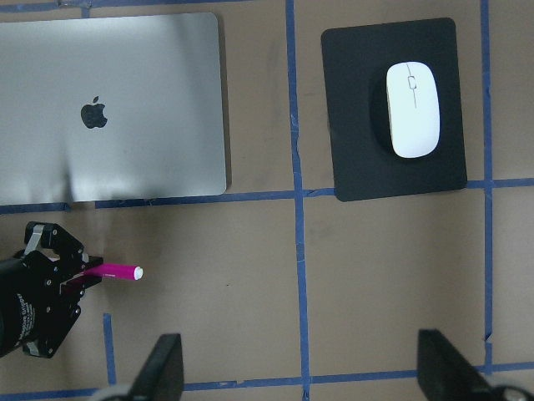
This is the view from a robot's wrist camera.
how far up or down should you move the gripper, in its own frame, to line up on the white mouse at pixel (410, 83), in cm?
16.2 cm up
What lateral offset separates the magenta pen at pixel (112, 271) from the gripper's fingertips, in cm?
18.6 cm left
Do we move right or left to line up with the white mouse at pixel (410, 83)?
Right
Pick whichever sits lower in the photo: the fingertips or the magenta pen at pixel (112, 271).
The fingertips
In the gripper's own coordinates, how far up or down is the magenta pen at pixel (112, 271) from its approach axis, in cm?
4.6 cm down
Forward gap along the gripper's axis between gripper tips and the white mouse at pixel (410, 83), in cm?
30.1 cm
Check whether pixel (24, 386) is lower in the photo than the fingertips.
Yes
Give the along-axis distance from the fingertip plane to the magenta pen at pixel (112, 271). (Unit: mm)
260 mm
